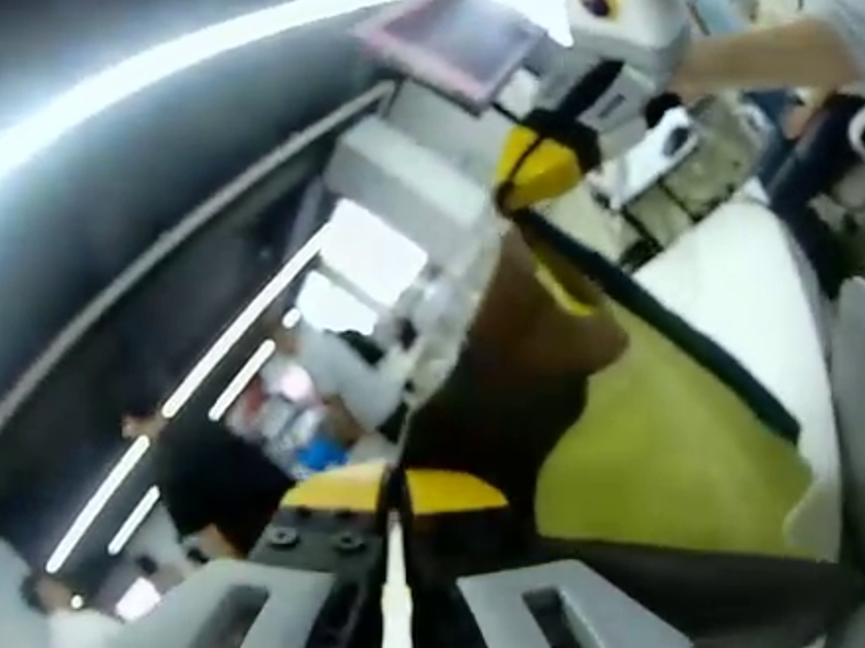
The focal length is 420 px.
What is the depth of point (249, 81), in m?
2.79
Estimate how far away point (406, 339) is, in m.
3.33
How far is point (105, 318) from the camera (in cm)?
241.5
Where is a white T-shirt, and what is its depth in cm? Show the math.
Location: (337, 369)
Edge pixels: (299, 342), (390, 414)
Size in pixels = sqrt((390 - 299)^2 + (414 - 342)^2) = 116 px
Physical size: about 65.6 cm
Distance = focal length * physical size / size in pixels = 420 * 65.6 / 116 = 237.5 cm
